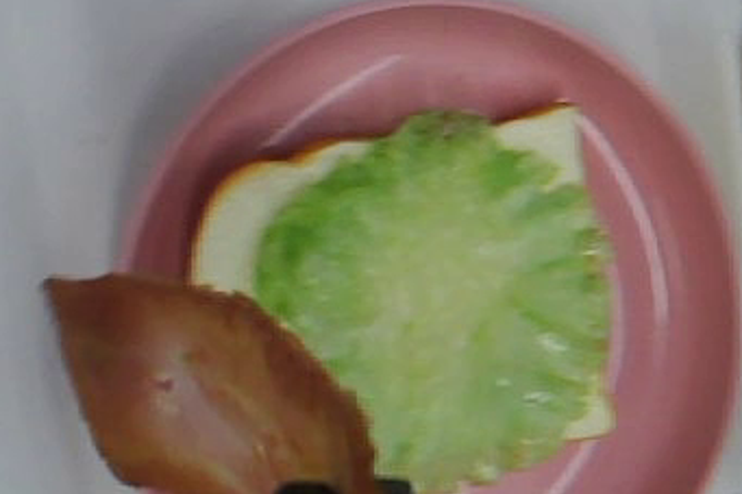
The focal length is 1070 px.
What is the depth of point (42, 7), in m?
0.324
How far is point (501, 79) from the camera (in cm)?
35.3
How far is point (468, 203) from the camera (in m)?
0.333
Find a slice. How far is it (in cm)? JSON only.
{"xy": [434, 257], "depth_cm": 32.9}
